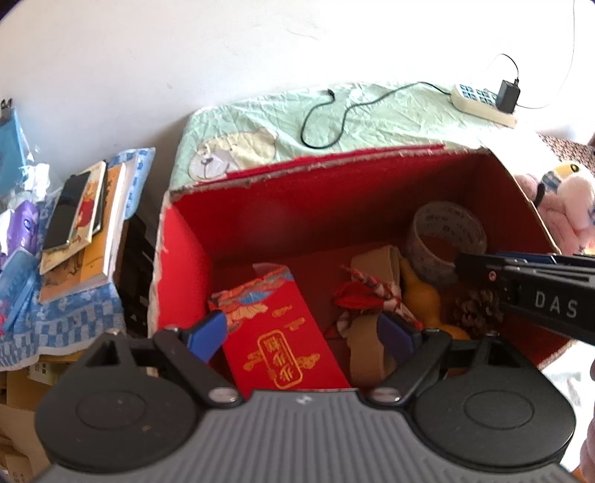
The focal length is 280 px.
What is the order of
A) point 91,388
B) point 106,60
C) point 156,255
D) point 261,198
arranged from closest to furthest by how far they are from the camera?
point 91,388, point 156,255, point 261,198, point 106,60

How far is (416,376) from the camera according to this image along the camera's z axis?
0.213 feet

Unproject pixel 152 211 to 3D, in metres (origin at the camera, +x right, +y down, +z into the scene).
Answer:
(-0.446, -0.100, 0.718)

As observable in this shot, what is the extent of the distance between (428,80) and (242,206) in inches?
21.52

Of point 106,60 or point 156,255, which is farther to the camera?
point 106,60

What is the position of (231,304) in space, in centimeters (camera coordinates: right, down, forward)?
(-6.2, 5.1, 22.8)

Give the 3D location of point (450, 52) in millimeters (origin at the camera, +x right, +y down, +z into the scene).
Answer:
(315, -414, 419)

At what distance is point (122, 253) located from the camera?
366 mm

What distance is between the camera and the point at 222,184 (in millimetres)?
196

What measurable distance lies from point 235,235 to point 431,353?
0.669 feet

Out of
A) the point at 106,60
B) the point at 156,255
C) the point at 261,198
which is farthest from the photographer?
the point at 106,60

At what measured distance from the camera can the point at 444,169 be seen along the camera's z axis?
0.721 ft

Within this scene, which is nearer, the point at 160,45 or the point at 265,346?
the point at 265,346

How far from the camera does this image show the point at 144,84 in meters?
0.432

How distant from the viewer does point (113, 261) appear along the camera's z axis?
32.8 centimetres

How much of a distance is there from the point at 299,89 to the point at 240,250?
425 millimetres

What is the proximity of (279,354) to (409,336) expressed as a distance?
0.131 m

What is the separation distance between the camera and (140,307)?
1.604 feet

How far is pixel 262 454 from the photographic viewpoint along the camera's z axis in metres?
0.040

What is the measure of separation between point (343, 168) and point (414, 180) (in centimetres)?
7.2

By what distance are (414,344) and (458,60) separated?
2.070 feet

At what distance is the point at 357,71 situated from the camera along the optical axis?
19.33 inches
